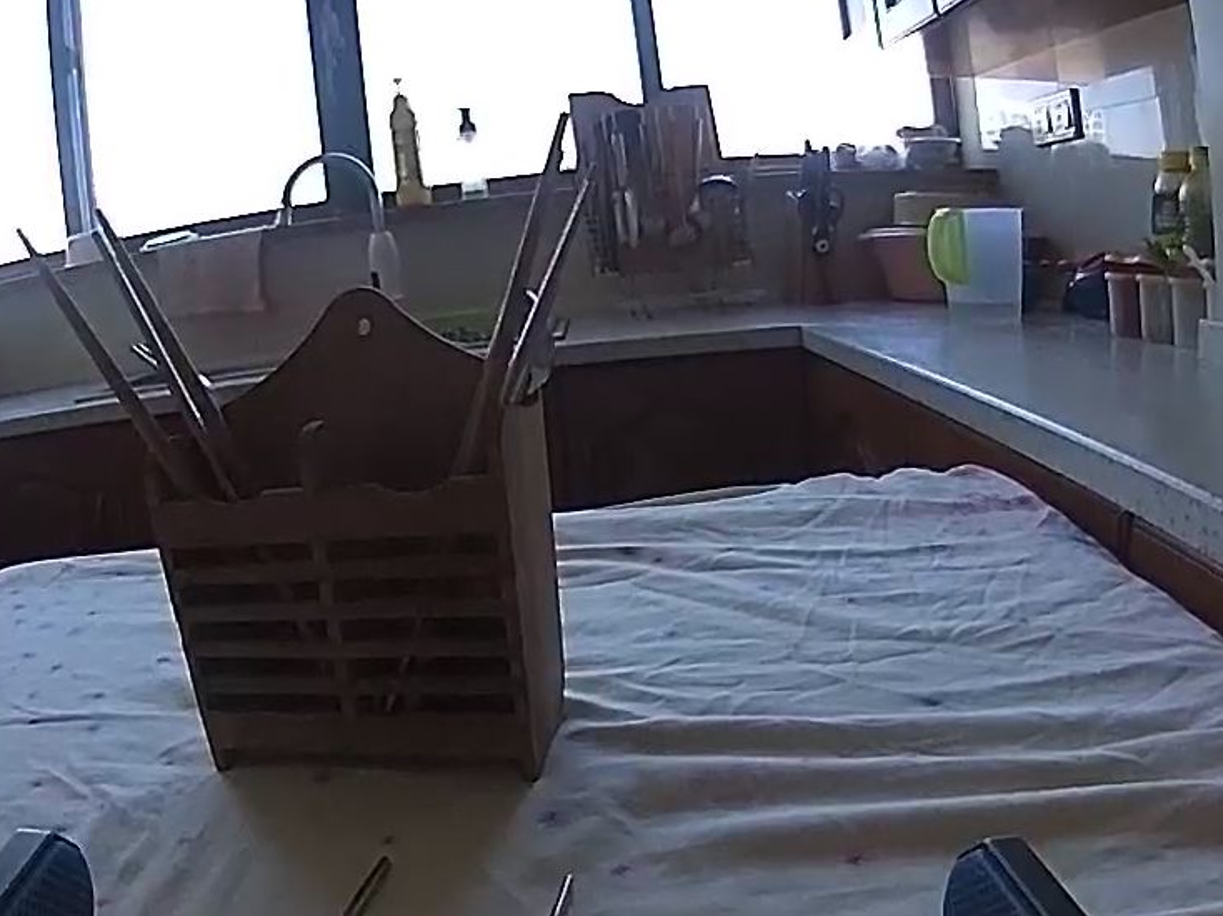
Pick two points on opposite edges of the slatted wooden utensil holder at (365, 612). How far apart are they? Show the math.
Real size ~ 18.9 cm
Edges: (334, 302), (373, 763)
Apparent size = sqrt((373 - 334)**2 + (763 - 302)**2) = 463 px
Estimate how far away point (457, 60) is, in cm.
202.0
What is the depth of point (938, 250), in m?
1.23
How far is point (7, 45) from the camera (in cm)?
204.4
